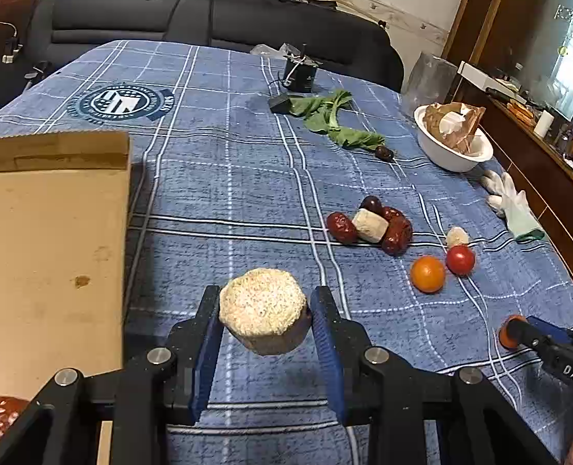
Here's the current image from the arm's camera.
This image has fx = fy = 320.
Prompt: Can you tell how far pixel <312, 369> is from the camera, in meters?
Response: 0.191

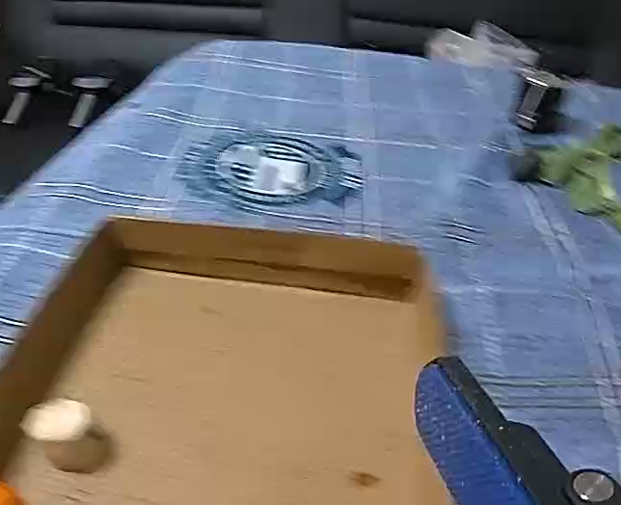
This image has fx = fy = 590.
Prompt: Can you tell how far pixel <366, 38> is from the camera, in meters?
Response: 1.343

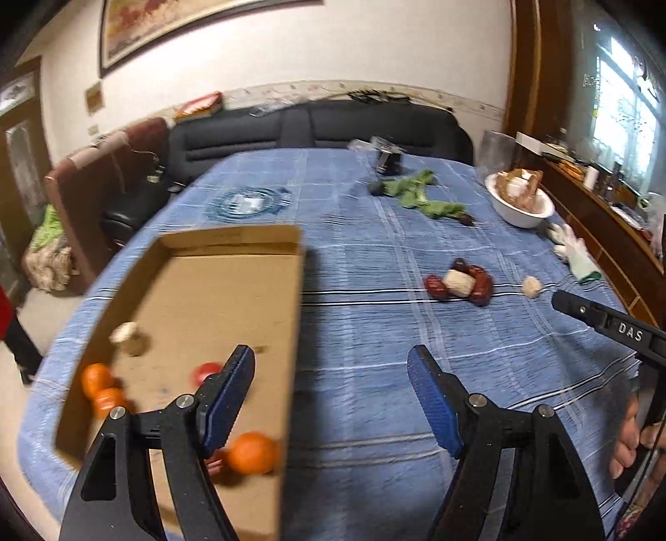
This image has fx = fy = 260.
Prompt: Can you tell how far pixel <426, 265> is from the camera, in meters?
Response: 0.298

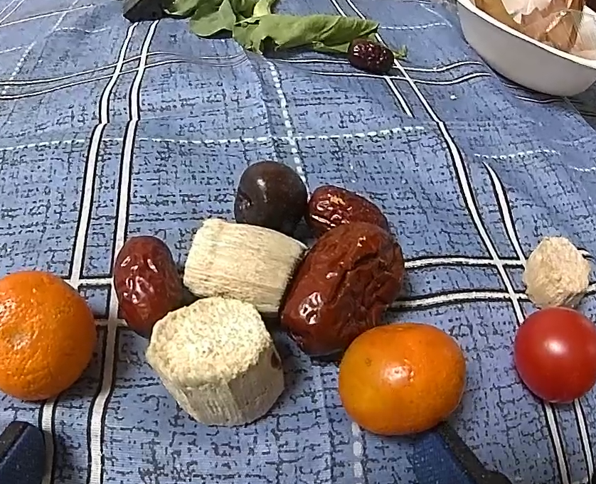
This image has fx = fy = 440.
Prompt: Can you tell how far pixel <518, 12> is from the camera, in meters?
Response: 0.262

